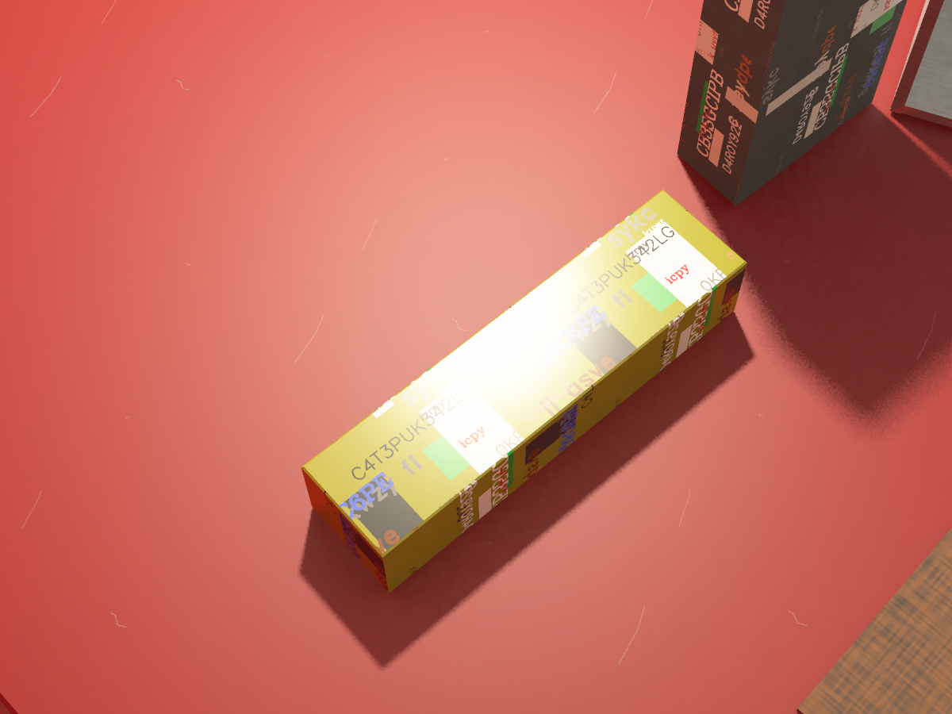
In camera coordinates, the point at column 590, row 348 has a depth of 23.0 inches.
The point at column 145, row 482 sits 23.7 inches from the camera.
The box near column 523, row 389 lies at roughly 22.7 inches from the camera.
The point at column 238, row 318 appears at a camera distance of 25.1 inches.
